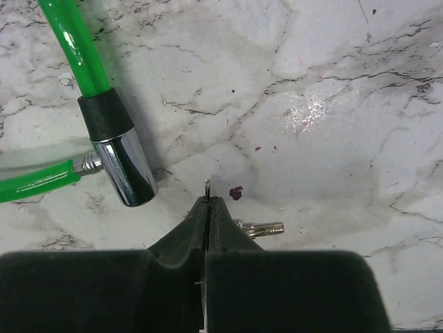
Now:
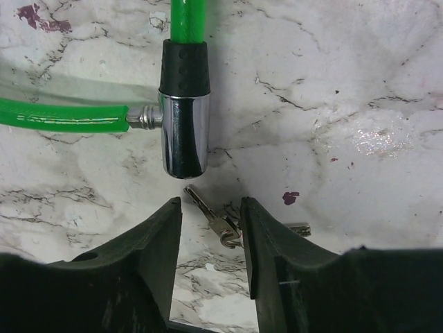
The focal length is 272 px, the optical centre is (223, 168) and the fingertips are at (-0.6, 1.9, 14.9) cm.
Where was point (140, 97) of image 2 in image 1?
[78, 146]
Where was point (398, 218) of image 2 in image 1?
[337, 183]
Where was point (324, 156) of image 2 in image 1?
[248, 148]
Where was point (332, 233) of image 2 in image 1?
[287, 213]
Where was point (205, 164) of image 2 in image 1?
[155, 185]
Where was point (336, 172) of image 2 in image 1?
[265, 159]
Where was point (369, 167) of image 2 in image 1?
[290, 146]
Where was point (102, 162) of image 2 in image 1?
[69, 210]
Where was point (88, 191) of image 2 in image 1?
[67, 238]
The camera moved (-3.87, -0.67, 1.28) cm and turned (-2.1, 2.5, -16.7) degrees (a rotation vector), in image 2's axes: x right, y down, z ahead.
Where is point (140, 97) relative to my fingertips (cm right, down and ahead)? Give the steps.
In image 1: (78, 146)
Lens distortion: small
Without the rotation = (78, 146) rotated by (2.1, -2.5, 16.7) degrees = (76, 92)
Disparity in x = 76 − 140 = -64 px
Pixels from centre = 76 − 223 = -147 px
Depth = (focal length × move right − pixels from centre × move ahead) ÷ disparity = (272 × (-3.87) − (-147) × 1.28) ÷ (-64) = (-1052.64 − (-188.16)) ÷ (-64) = -864.48 ÷ (-64) = 13.5 cm
Right of the camera = (x − centre x) × depth ÷ focal length = (140 − 223) × 13.5 ÷ 272 = -4.1 cm
Down from the camera = (y − centre y) × depth ÷ focal length = (97 − 168) × 13.5 ÷ 272 = -3.5 cm
Offset = (right, down, depth) − fingertips = (-4.1, -3.5, 13.5) − (-0.6, 1.9, 14.9) = (-3.5, -5.4, -1.4) cm
Between the fingers? no
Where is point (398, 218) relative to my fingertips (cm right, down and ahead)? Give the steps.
In image 1: (337, 183)
Lens distortion: small
Without the rotation = (337, 183) rotated by (2.1, -2.5, 16.7) degrees = (316, 203)
Disparity in x = 316 − 398 = -82 px
Pixels from centre = 316 − 223 = 93 px
Depth = (focal length × move right − pixels from centre × move ahead) ÷ disparity = (272 × (-3.87) − 93 × 1.28) ÷ (-82) = (-1052.64 − 119.04) ÷ (-82) = -1171.68 ÷ (-82) = 14.3 cm
Right of the camera = (x − centre x) × depth ÷ focal length = (398 − 223) × 14.3 ÷ 272 = 9.2 cm
Down from the camera = (y − centre y) × depth ÷ focal length = (218 − 168) × 14.3 ÷ 272 = 2.6 cm
Offset = (right, down, depth) − fingertips = (9.2, 2.6, 14.3) − (-0.6, 1.9, 14.9) = (9.8, 0.7, -0.6) cm
Between the fingers? no
